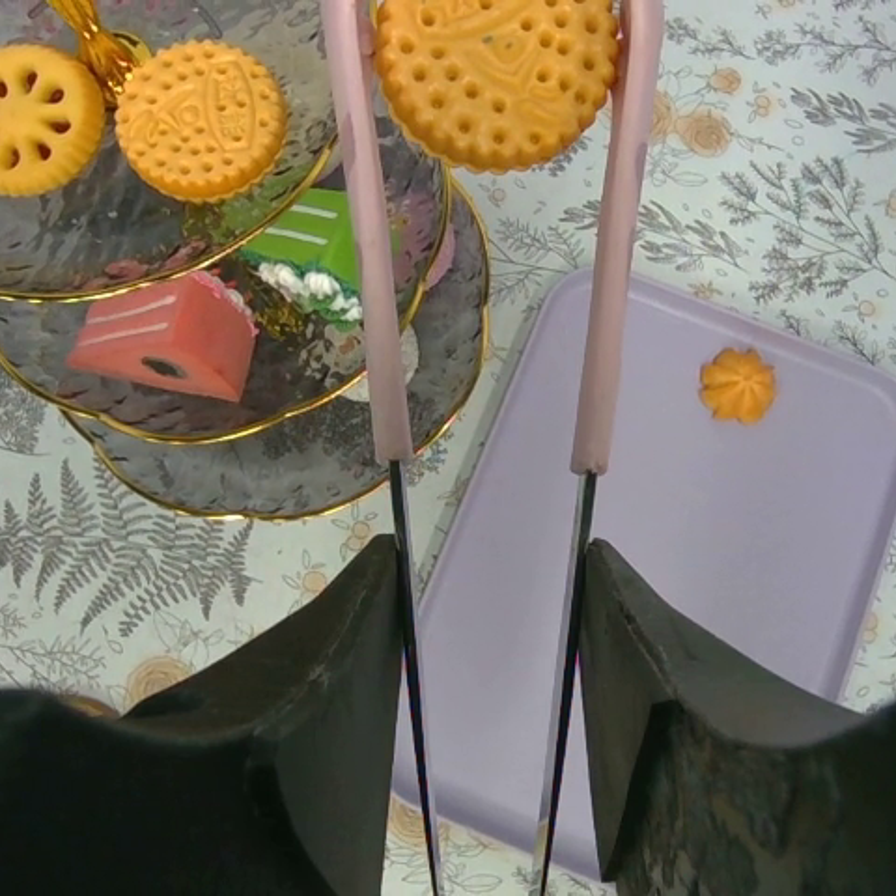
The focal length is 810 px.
Input: If an object at the centre and the lilac tray near (749, 512) were listed from left to right, would the lilac tray near (749, 512) be listed after or before the centre object?
Output: After
Input: If the orange biscuit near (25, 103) were nudged toward the picture's centre line, which way would it travel, right or left?
Output: Right
